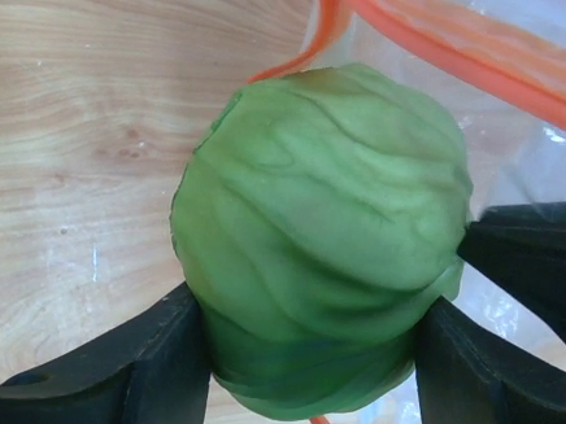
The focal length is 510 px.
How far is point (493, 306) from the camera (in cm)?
34.7
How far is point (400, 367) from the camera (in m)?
0.086
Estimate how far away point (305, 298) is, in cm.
10.6
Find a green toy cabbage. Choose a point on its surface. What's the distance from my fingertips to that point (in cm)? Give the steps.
Where the fingertips would meet: pixel (315, 293), depth ≈ 14.9 cm
Green toy cabbage: pixel (319, 205), depth ≈ 10.4 cm
Forward = object depth - fingertip depth = 10.4 - 14.9 = -4.5 cm
Right of the fingertips ≈ 0.1 cm
Down from the fingertips ≈ -2.4 cm
Straight-line distance = sqrt(forward^2 + right^2 + down^2) = sqrt((-4.5)^2 + 0.1^2 + (-2.4)^2) = 5.1 cm
